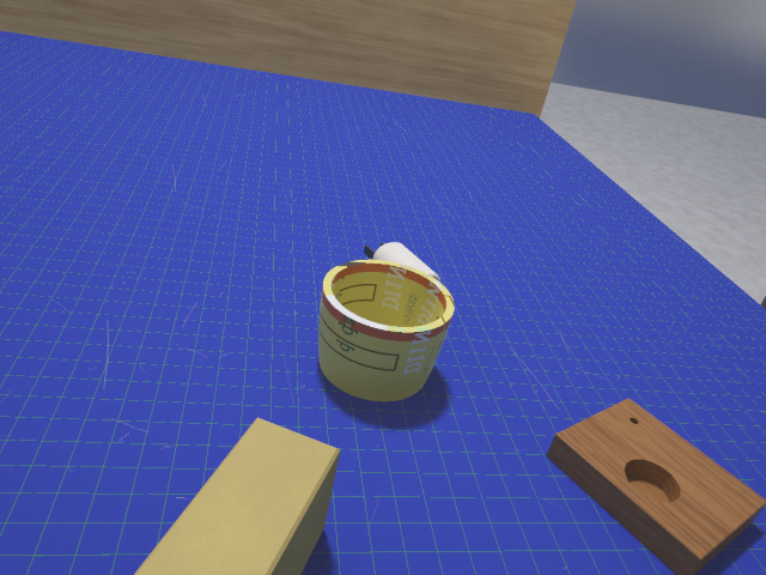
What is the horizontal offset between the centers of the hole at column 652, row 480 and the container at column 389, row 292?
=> 15.1 cm
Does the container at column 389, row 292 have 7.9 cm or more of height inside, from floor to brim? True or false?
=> false
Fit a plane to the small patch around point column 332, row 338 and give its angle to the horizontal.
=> 86 degrees
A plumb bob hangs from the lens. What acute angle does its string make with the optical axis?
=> 60 degrees
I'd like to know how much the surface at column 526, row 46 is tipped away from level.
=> 90 degrees
